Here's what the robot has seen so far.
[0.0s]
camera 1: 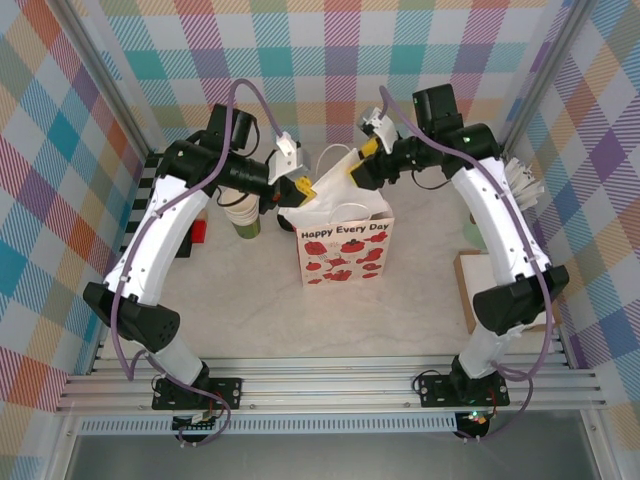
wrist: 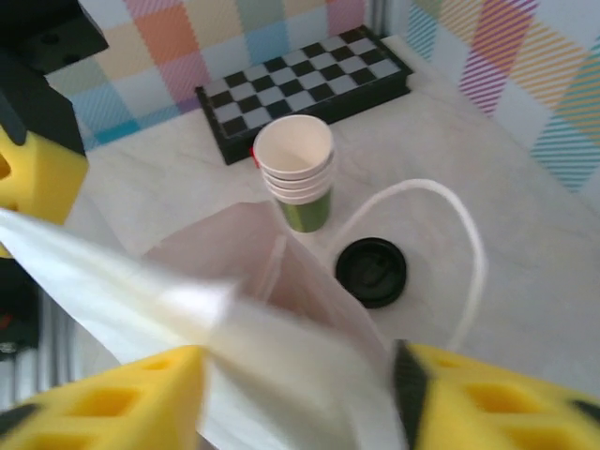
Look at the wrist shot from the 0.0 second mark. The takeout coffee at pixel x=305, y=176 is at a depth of 39.8 centimetres.
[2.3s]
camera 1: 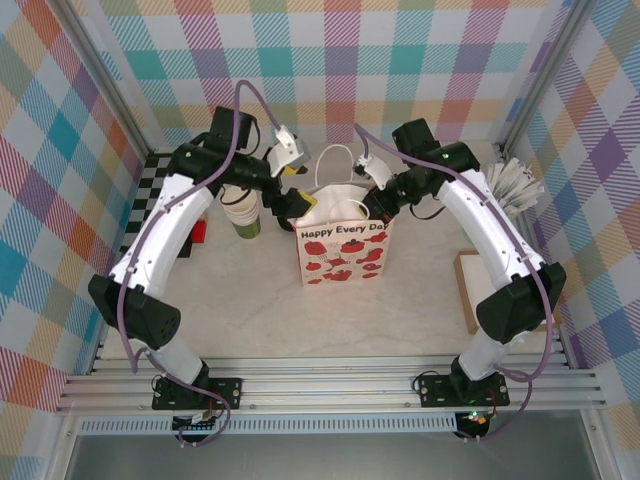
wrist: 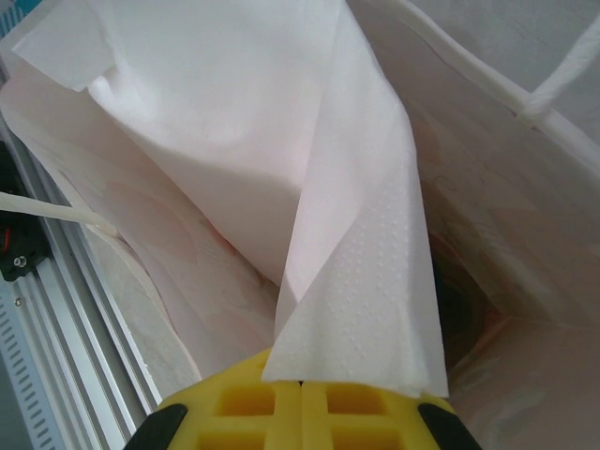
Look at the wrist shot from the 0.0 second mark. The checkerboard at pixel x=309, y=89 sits 63.8 centimetres from the camera.
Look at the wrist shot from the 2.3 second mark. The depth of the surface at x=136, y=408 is 38.8 centimetres.
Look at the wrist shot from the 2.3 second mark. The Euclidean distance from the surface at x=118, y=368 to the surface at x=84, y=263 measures 13.0 centimetres.
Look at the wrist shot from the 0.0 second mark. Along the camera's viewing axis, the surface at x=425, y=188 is 54.6 centimetres out.
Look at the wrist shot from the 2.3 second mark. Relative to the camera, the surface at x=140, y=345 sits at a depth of 39.8 centimetres.
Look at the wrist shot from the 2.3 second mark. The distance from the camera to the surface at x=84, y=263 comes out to 43.5 centimetres.
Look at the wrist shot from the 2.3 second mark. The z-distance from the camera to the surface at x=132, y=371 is 39.5 centimetres.
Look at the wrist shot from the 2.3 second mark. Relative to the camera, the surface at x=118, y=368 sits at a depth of 40.0 centimetres.
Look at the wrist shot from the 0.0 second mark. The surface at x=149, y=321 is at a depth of 10.3 centimetres.
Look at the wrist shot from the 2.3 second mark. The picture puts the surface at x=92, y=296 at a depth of 42.5 centimetres.
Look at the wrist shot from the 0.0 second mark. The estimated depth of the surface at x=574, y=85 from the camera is 44.8 centimetres.
